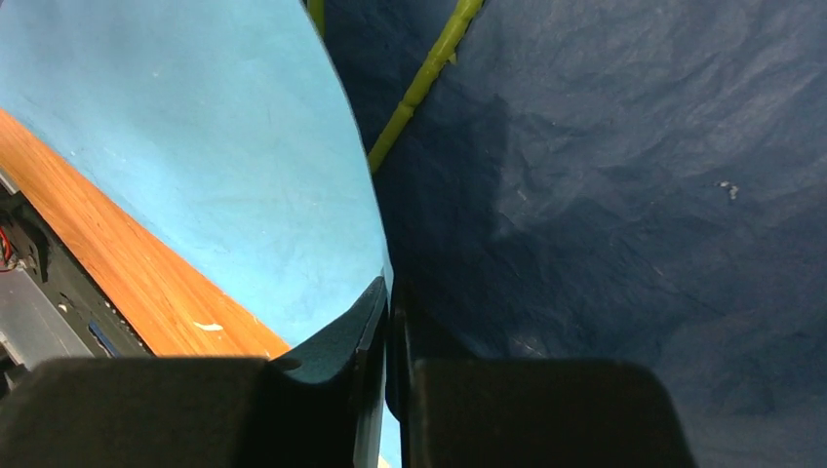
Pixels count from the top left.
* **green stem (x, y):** (x=419, y=88)
